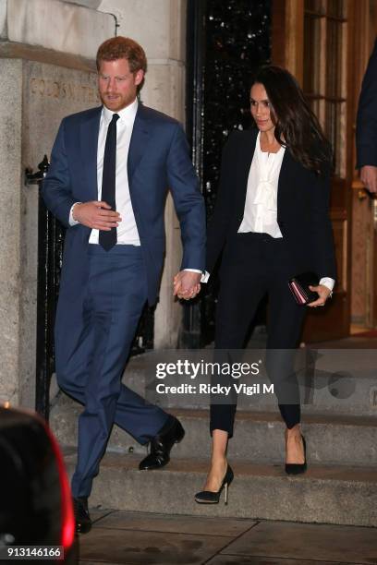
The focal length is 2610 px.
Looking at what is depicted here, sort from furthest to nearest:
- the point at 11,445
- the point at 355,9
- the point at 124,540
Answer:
the point at 355,9, the point at 124,540, the point at 11,445

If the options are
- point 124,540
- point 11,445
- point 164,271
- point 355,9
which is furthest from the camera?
point 355,9

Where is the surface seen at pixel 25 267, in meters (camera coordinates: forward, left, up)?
(14.30, 0.89, 0.08)

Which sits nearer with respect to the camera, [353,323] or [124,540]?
[124,540]

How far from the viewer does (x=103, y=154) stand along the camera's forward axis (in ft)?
42.0

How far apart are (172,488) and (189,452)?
2.92 ft

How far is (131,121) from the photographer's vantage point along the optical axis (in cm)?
1293

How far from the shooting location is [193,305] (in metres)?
17.4

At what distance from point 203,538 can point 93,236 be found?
1573 mm

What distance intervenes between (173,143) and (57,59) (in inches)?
82.4

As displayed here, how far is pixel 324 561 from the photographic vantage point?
37.8 ft

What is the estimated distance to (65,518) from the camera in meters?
6.56

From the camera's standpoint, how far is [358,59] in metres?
23.0

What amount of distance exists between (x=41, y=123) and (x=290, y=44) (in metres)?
3.86

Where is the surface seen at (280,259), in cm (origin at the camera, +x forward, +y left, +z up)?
(1273, -45, 11)

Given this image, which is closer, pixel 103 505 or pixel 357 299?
pixel 103 505

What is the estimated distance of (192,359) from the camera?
16578mm

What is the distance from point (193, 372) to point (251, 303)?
127 inches

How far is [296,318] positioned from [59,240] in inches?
87.2

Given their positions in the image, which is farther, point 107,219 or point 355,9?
point 355,9

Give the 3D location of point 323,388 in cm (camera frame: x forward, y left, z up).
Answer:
(1465, -76, -59)

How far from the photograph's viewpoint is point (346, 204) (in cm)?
1920

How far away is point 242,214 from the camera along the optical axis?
1287 centimetres
